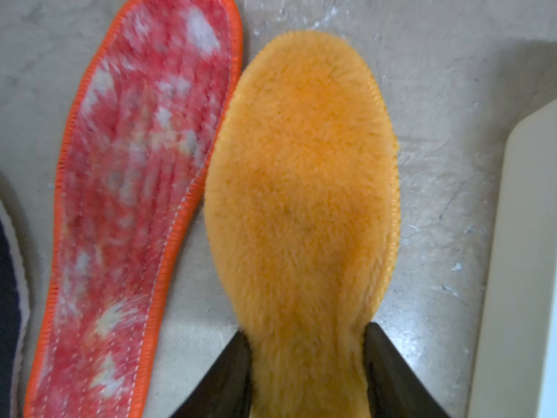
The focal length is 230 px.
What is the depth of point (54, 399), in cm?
11.5
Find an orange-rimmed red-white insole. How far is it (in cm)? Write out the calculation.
Pixel: (160, 77)
Edge pixels: (56, 187), (187, 225)
Apparent size = √((187 − 56)² + (225 − 187)²) = 136 px
Real size ≈ 6.4 cm
Depth = focal length × real size ÷ apparent size = 230 × 6.4 ÷ 136 = 10.8 cm
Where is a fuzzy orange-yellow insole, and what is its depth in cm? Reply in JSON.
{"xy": [302, 215], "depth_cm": 8.7}
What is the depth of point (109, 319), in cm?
11.6
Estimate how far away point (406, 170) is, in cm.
12.6
